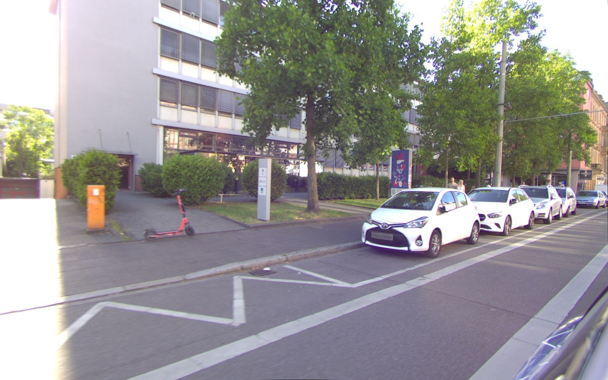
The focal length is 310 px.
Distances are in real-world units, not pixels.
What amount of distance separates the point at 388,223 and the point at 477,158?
753 inches

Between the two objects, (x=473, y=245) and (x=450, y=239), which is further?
(x=473, y=245)

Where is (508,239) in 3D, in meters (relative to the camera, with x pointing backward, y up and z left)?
(-9.37, -1.52, -6.22)

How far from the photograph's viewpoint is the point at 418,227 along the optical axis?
6.67 meters

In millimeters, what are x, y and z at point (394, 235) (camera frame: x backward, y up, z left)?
(-6800, -1014, -2051)

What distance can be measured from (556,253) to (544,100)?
654 inches

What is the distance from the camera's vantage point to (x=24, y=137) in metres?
40.0

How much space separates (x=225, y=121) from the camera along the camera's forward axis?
25053mm

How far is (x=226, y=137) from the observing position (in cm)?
2524

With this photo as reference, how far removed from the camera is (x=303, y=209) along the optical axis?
13426 millimetres

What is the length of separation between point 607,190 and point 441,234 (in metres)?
33.6

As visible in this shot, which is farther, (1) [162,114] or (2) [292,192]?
(2) [292,192]

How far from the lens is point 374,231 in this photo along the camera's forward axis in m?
7.19

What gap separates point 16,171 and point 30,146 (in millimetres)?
3835

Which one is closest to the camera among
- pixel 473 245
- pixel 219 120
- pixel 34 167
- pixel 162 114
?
pixel 473 245

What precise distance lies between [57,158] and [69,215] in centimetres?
1737

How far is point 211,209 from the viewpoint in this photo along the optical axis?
1232 centimetres

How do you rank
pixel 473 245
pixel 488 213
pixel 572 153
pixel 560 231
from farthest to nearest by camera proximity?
pixel 572 153, pixel 560 231, pixel 488 213, pixel 473 245

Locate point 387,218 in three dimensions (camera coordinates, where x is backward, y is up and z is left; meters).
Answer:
(-7.21, -0.70, -2.01)

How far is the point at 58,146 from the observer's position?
2435 cm

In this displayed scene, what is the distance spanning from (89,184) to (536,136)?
3210 cm

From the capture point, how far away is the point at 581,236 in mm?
9813

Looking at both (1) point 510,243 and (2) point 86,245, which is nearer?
(2) point 86,245
